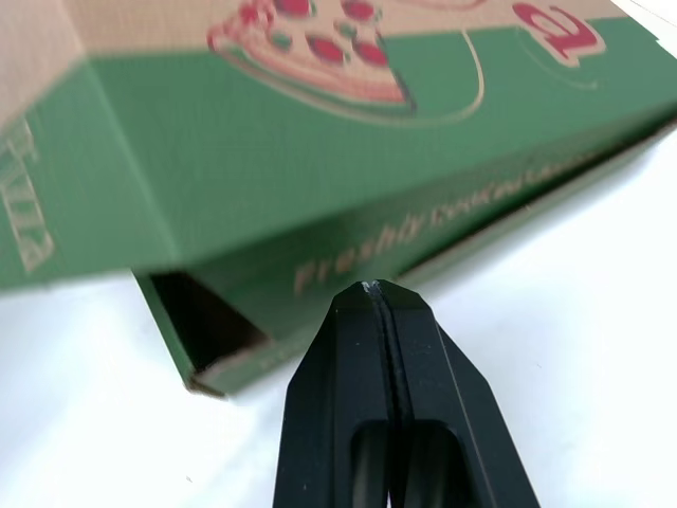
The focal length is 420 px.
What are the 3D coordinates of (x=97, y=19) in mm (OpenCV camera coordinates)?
(-47, -46, 79)

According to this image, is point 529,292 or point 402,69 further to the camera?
point 529,292

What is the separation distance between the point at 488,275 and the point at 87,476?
157mm

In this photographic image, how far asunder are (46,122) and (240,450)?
10.9cm

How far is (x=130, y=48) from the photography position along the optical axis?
0.08 metres

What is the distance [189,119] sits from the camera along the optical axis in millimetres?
75

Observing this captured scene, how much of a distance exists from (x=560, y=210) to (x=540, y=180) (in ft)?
0.15

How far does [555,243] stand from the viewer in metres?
0.17

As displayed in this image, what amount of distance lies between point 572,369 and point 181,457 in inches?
5.52

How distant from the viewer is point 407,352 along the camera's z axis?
67 millimetres

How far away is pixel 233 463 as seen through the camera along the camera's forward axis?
135 mm

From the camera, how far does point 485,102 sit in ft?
0.37

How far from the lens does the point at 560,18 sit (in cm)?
15.7

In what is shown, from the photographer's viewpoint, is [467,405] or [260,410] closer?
[467,405]

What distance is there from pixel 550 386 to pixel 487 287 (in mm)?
42

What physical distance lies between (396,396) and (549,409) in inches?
4.30

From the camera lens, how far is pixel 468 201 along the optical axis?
0.12 m

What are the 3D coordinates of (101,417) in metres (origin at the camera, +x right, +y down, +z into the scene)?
(-0.082, 0.055, 0.141)

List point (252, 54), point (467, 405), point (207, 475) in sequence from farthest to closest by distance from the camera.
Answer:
point (207, 475), point (252, 54), point (467, 405)

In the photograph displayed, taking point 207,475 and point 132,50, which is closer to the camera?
point 132,50

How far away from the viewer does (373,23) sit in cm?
11.2

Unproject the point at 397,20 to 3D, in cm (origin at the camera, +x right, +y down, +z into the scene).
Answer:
(1.6, -6.7, 11.7)

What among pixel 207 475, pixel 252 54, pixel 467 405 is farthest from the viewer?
pixel 207 475
